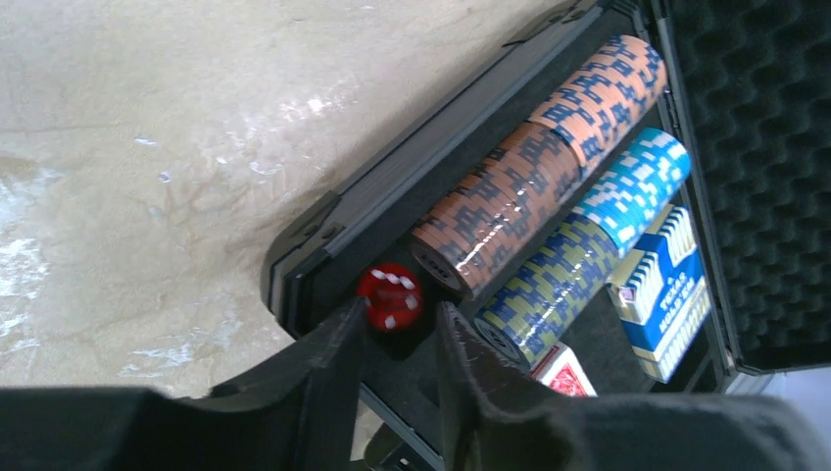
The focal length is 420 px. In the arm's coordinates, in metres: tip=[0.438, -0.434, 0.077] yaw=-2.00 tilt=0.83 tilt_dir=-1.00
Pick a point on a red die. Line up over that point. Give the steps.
Red die: at (390, 297)
Going straight down, the gripper lands at: (395, 304)
Gap right in the picture ~ -0.002 m
Gap up in the picture ~ 0.002 m
Picture right, in the arm's axes = (cos(yaw), sin(yaw)) = (cos(-2.00), sin(-2.00)) = (-0.416, -0.909)
Picture up, in the arm's axes = (-sin(yaw), cos(yaw)) = (0.909, -0.416)
Move = gap right * picture right + gap up * picture up = -0.002 * (-0.416, -0.909) + 0.002 * (0.909, -0.416) = (0.003, 0.001) m
Goal = tip + move = (0.438, -0.434) + (0.003, 0.001) = (0.441, -0.433) m
Length of the move = sqrt(0.003**2 + 0.001**2) = 0.003 m
Lined up to begin with (within 0.02 m)? 0.003 < 0.02, so yes
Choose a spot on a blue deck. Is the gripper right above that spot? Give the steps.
Blue deck: at (661, 285)
Going straight down, the gripper lands at: (395, 304)
Gap right in the picture ~ 0.166 m
Gap up in the picture ~ -0.016 m, after correcting for the viewing angle (in raw pixels, the point is above the landing spot)
Picture right, in the arm's axes = (cos(yaw), sin(yaw)) = (cos(-2.00), sin(-2.00)) = (-0.416, -0.909)
Picture up, in the arm's axes = (-sin(yaw), cos(yaw)) = (0.909, -0.416)
Move = gap right * picture right + gap up * picture up = 0.166 * (-0.416, -0.909) + (-0.016) * (0.909, -0.416) = (-0.084, -0.144) m
Goal = tip + move = (0.438, -0.434) + (-0.084, -0.144) = (0.354, -0.578) m
Length of the move = sqrt((-0.084)**2 + (-0.144)**2) = 0.167 m
Lined up (within 0.02 m)? 0.167 >= 0.02, so no
